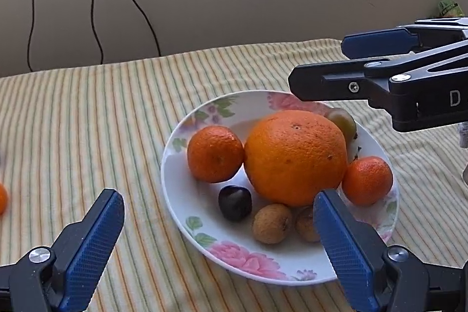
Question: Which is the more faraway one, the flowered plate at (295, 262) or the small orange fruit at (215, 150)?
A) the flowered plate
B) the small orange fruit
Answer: B

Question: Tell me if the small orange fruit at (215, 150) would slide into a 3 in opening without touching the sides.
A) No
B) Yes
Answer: B

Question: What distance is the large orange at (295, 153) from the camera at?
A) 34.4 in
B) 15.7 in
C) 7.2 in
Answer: C

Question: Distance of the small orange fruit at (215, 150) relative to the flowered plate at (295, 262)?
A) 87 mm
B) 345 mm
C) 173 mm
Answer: A

